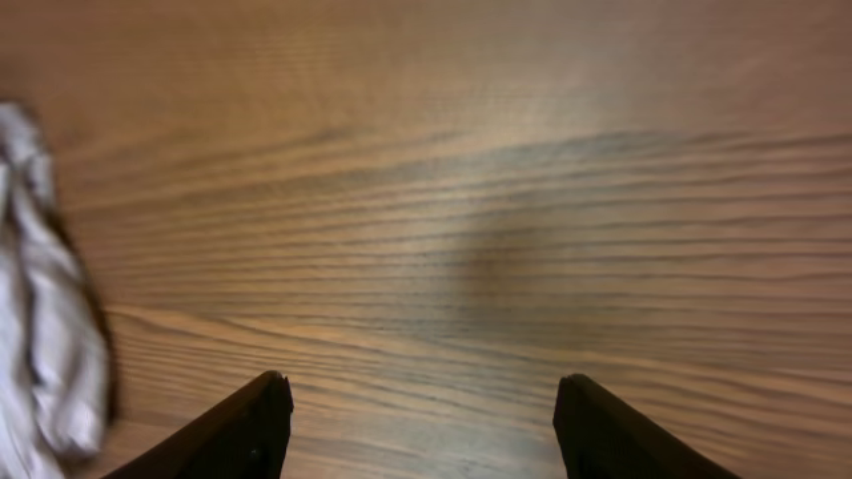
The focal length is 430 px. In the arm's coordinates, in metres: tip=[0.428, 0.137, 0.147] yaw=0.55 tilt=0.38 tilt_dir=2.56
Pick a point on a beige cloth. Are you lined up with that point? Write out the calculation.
Beige cloth: at (51, 341)
Going straight down, the gripper lands at: (469, 277)
Gap right in the picture ~ -0.299 m
Gap up in the picture ~ -0.059 m
Picture right, in the arm's axes = (cos(yaw), sin(yaw)) = (cos(0.55), sin(0.55)) = (0.853, 0.523)
Picture up, in the arm's axes = (-sin(yaw), cos(yaw)) = (-0.523, 0.853)
Move = gap right * picture right + gap up * picture up = -0.299 * (0.853, 0.523) + (-0.059) * (-0.523, 0.853) = (-0.224, -0.207) m
Goal = tip + move = (0.428, 0.137) + (-0.224, -0.207) = (0.204, -0.070) m
Length of the move = sqrt((-0.224)**2 + (-0.207)**2) = 0.305 m
Lined up (within 0.02 m)? 0.305 >= 0.02, so no
